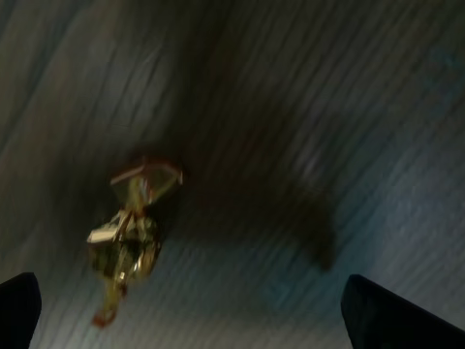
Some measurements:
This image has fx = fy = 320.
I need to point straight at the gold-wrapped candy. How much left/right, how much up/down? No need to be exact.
Left by 2 centimetres, then up by 1 centimetre.

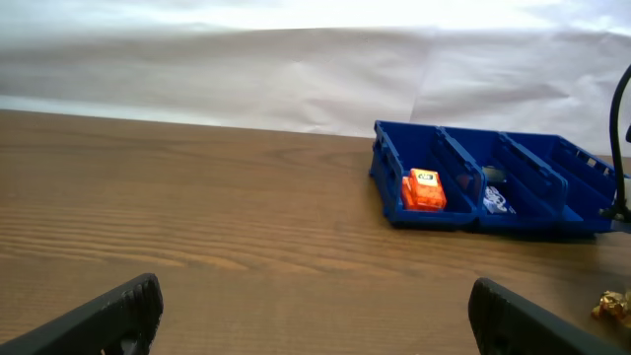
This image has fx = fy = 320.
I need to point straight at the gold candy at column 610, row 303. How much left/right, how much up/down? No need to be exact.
Right by 28 centimetres, then down by 17 centimetres.

